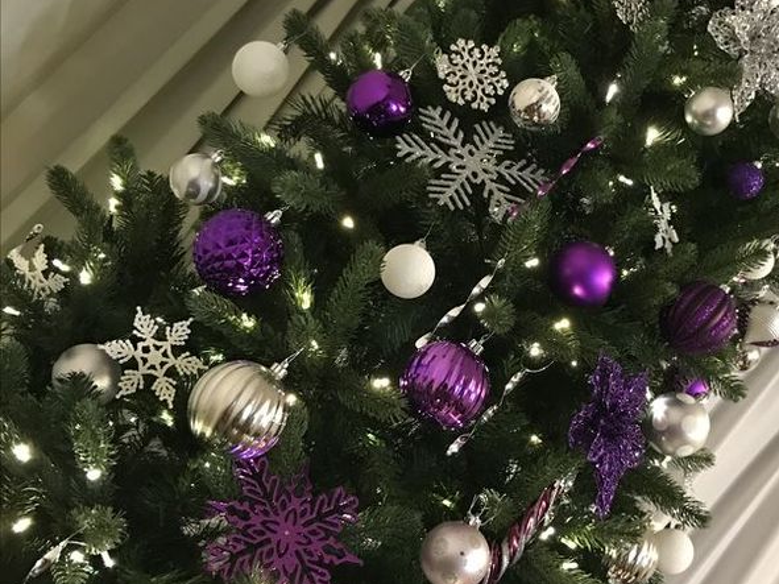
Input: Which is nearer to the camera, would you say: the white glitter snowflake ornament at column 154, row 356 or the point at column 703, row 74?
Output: white glitter snowflake ornament at column 154, row 356
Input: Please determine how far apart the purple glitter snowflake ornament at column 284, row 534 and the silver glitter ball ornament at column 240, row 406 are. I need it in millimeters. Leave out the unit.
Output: 103
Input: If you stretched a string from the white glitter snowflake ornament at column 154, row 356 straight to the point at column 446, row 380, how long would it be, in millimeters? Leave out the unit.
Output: 246
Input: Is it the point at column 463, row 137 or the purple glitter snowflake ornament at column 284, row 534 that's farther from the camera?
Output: point at column 463, row 137
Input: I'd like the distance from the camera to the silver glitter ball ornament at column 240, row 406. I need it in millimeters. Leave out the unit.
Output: 832
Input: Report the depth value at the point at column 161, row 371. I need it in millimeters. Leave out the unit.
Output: 919
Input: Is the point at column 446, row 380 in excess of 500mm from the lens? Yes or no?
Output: Yes
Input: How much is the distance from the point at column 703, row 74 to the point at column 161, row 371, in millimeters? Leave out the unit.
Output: 601
